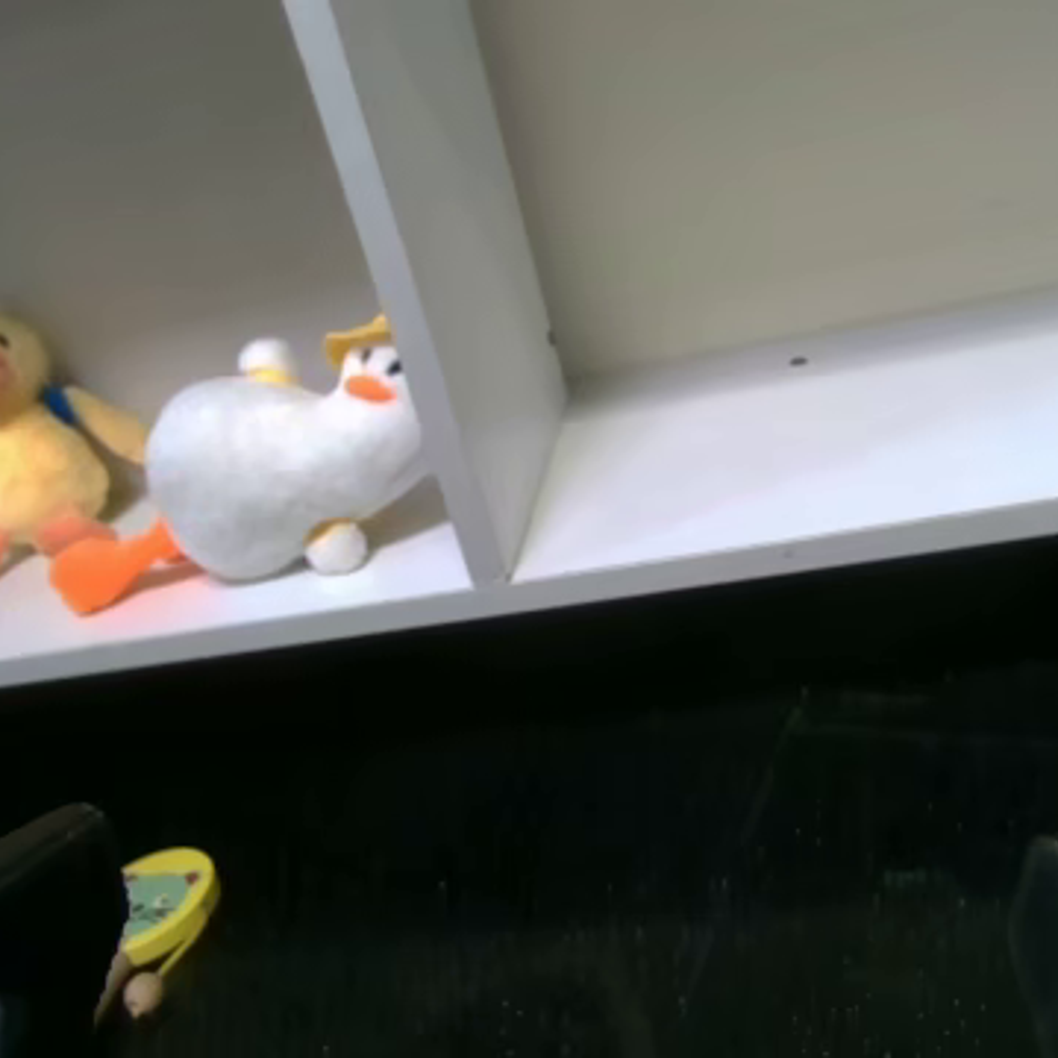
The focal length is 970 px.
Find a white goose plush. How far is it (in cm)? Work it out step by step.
Pixel: (280, 459)
Edges: (211, 381), (249, 577)
Apparent size = √((249 - 211)² + (577 - 381)²) = 200 px
Physical size ≈ 7.4 cm
Depth = focal length × physical size / apparent size = 970 × 7.4 / 200 = 35.9 cm
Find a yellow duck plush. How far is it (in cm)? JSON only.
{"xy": [13, 456], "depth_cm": 43.7}
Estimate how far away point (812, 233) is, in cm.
44.9
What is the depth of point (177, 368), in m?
0.467
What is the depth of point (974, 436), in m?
0.339
